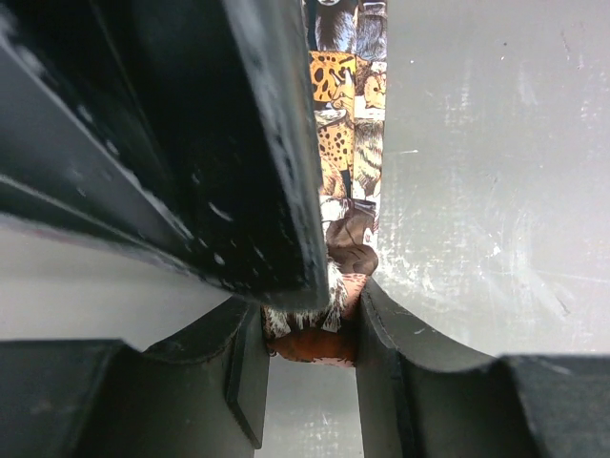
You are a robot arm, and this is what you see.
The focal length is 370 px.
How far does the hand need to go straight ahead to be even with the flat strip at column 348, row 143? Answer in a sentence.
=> For the fingertips to be even with the flat strip at column 348, row 143, the arm must advance 2.3 centimetres.
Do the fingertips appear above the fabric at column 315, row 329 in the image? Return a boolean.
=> True.
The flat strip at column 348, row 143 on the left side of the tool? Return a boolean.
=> false
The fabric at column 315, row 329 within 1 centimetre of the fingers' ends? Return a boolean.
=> false
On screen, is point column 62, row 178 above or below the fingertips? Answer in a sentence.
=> In the photo, point column 62, row 178 is above the fingertips.
